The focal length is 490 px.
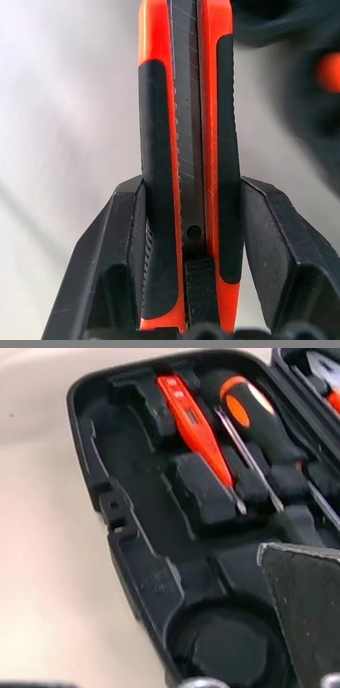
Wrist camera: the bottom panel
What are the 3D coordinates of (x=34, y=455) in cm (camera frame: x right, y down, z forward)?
(-8.1, -3.8, 28.7)

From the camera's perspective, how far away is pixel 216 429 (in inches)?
10.05

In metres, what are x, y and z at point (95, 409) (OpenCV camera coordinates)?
(-0.039, -0.057, 0.261)

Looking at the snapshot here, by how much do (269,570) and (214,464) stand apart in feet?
0.42

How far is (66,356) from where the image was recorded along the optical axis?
0.37 m

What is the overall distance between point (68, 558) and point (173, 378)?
0.11 m

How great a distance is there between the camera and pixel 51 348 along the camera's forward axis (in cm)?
37.2

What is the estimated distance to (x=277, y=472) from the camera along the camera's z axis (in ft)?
0.74

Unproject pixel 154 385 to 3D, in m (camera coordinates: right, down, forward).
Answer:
(-0.009, -0.070, 0.268)

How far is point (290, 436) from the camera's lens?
25.0 cm

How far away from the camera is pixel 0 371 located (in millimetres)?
348

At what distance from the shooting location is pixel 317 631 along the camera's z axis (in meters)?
0.09

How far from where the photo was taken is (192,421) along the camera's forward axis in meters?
0.25

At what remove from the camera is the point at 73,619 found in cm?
20.8

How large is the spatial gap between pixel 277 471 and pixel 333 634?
0.15m

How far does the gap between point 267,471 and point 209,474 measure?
0.03 meters
